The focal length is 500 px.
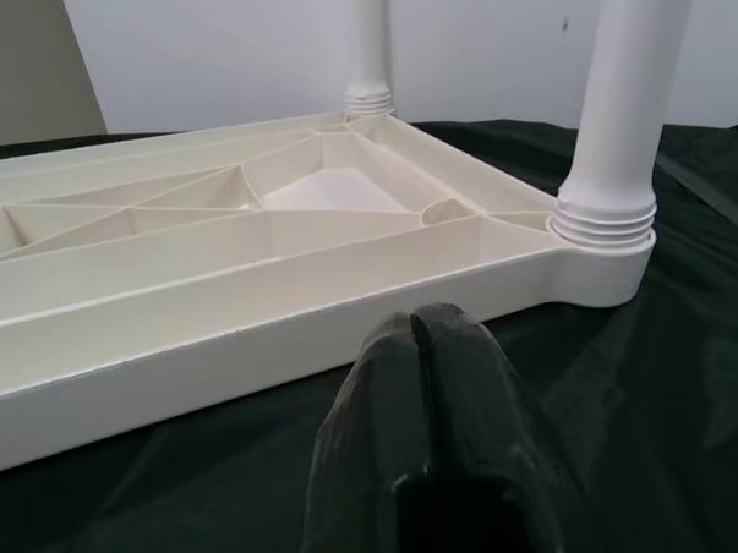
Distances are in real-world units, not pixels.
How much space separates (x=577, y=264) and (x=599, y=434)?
0.086 m

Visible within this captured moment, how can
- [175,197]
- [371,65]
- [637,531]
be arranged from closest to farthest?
[637,531], [175,197], [371,65]

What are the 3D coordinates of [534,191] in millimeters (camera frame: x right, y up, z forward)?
(91, 47, 269)

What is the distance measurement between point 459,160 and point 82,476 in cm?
27.1

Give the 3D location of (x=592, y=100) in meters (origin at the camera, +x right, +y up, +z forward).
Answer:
(0.101, 0.079, 0.221)

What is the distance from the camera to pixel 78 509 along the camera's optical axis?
16.8 cm

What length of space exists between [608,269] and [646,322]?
3.8 centimetres

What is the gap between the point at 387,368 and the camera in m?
0.068

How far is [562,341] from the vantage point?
23.3 cm

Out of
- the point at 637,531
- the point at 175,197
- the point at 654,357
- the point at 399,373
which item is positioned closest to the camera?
the point at 399,373

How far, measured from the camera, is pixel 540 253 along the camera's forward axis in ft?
0.756

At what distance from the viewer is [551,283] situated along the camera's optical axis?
242 millimetres

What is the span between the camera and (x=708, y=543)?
5.80 inches

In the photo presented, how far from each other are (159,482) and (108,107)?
19.99 inches

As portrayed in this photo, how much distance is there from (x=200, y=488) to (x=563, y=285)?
0.186m

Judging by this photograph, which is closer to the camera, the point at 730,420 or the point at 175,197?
the point at 730,420

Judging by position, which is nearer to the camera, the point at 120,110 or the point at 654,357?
the point at 654,357

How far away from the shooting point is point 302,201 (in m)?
0.383

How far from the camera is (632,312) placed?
0.837ft

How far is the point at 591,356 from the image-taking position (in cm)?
22.4

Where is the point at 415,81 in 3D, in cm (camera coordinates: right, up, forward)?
(4.6, 19.4, 49.0)

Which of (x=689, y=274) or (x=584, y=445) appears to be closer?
(x=584, y=445)

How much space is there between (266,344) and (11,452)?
95 millimetres
